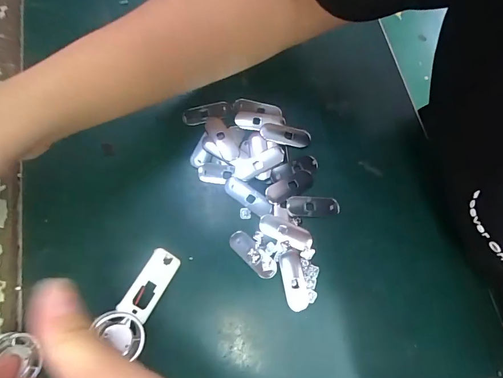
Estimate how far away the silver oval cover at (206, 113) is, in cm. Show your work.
Edges: (182, 119), (232, 107)
True size ≈ 5.2 cm
Size in pixels = √((232 − 182)² + (119 − 107)²) = 51 px
Focal length ≈ 330 px
Distance = focal length × true size / size in pixels = 330 × 5.2 / 51 = 33.6 cm
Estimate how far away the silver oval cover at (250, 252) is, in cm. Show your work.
Edges: (232, 234), (274, 276)
True size ≈ 5.3 cm
Size in pixels = √((274 − 232)² + (276 − 234)²) = 59 px
Distance = focal length × true size / size in pixels = 330 × 5.3 / 59 = 29.6 cm
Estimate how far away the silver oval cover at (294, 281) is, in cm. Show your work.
Edges: (288, 251), (300, 311)
True size ≈ 5.4 cm
Size in pixels = √((300 − 288)² + (311 − 251)²) = 61 px
Distance = focal length × true size / size in pixels = 330 × 5.4 / 61 = 29.2 cm
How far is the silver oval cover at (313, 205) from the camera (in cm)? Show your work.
Edges: (286, 206), (340, 208)
True size ≈ 5.1 cm
Size in pixels = √((340 − 286)² + (208 − 206)²) = 54 px
Distance = focal length × true size / size in pixels = 330 × 5.1 / 54 = 31.2 cm
